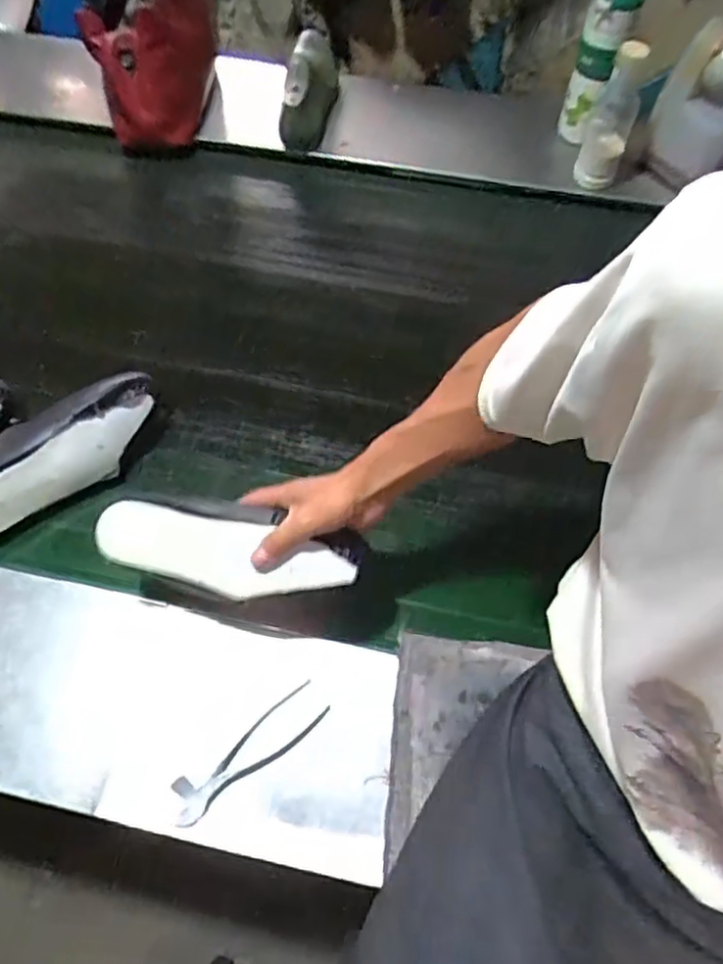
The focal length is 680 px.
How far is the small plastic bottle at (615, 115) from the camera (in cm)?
104.6
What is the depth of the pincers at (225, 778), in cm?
69.5
